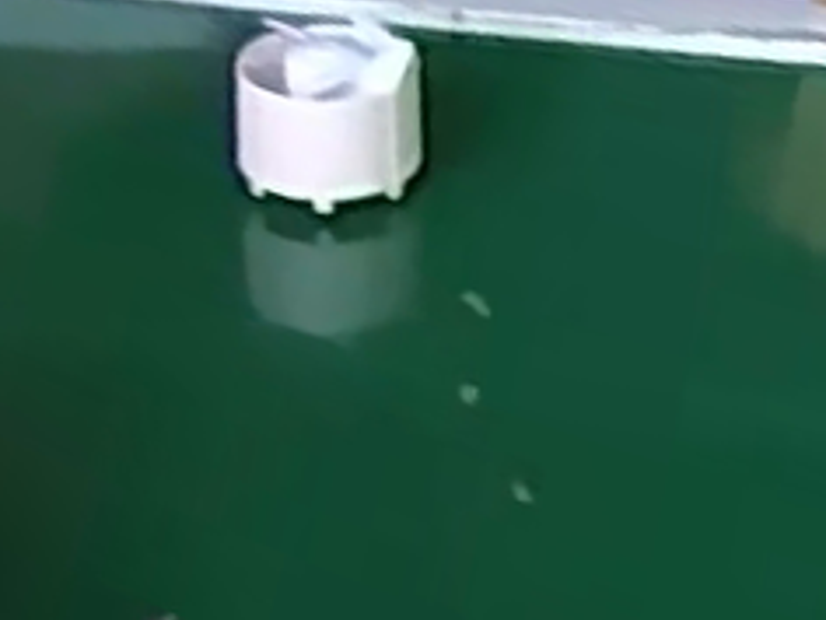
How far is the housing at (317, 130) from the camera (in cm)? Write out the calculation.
Edges: (328, 22), (328, 215)
Physical span ~ 5.5 cm
Span in the image = 215 - 22 = 193 px
Focal length ~ 2160 px
Depth = focal length * physical span / span in the image = 2160 * 5.5 / 193 = 61.6 cm
